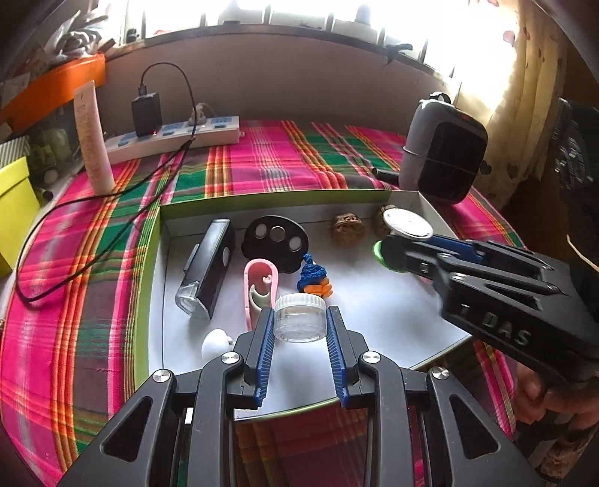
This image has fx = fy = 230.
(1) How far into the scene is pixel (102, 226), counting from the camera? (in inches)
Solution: 6.8
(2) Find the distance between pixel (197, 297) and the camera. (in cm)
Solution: 11.5
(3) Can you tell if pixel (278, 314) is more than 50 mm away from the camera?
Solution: yes
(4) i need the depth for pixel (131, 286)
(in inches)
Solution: 5.5
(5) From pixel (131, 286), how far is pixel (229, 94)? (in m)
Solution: 0.444
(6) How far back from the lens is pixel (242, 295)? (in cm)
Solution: 14.9
